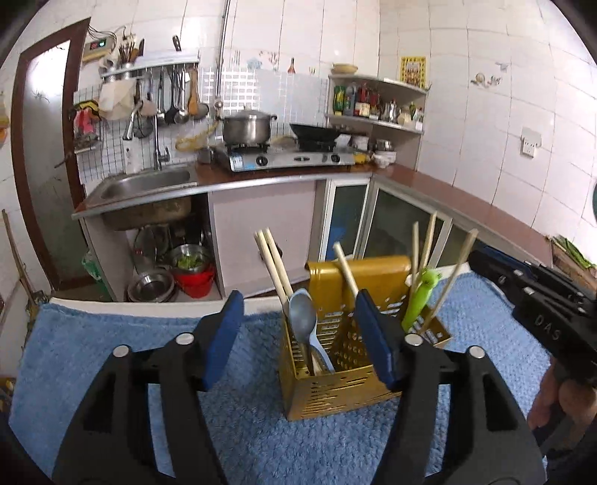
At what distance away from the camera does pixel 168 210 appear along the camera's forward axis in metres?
0.882

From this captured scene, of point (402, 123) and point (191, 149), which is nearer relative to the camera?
point (191, 149)

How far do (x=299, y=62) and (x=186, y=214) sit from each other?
4.176ft

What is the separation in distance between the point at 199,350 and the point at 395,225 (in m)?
1.312

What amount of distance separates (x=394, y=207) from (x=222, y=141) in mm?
1103

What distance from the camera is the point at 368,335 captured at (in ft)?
0.305

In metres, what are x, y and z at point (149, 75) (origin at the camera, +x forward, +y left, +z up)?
(0.836, 0.825, 0.903)

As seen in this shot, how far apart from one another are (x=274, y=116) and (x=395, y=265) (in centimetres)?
111.4

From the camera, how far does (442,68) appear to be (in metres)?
1.068

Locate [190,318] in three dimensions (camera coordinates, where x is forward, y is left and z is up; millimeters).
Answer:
(315, 168, -124)

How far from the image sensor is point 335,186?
1.188 metres

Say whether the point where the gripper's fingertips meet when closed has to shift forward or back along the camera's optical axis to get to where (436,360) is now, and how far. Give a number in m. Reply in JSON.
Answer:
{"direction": "back", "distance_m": 0.068}

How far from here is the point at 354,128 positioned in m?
1.712

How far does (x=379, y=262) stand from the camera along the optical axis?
0.689 ft

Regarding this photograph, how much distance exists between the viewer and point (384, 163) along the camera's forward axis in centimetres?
150.4

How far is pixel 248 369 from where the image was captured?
258 mm

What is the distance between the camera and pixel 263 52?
3.692ft

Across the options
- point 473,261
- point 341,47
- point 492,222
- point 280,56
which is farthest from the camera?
point 341,47

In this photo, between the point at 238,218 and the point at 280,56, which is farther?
the point at 280,56

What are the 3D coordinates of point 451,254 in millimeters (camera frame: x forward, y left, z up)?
(943, -747, -81)

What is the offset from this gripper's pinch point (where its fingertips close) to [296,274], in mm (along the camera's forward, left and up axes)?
(1298, 13, -190)

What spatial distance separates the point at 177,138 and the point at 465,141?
1.829 meters

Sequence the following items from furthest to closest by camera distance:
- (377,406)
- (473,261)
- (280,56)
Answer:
(280,56) → (377,406) → (473,261)

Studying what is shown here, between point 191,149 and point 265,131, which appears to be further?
point 191,149

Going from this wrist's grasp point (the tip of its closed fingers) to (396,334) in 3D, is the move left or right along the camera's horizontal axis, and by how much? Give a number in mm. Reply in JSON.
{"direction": "right", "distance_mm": 40}

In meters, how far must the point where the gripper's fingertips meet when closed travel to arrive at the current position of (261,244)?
0.065

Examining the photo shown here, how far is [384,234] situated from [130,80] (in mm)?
1725
